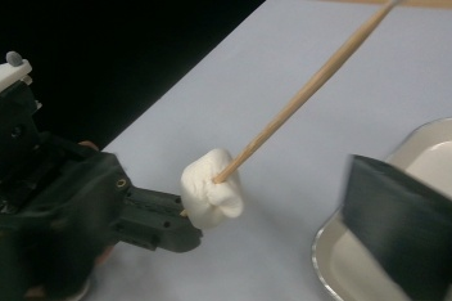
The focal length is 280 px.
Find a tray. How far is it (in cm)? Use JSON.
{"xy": [433, 156], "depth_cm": 20.0}
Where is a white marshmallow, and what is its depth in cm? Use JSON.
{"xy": [212, 201], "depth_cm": 10.3}
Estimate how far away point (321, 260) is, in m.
0.188
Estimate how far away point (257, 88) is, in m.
0.349
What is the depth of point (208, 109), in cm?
37.4
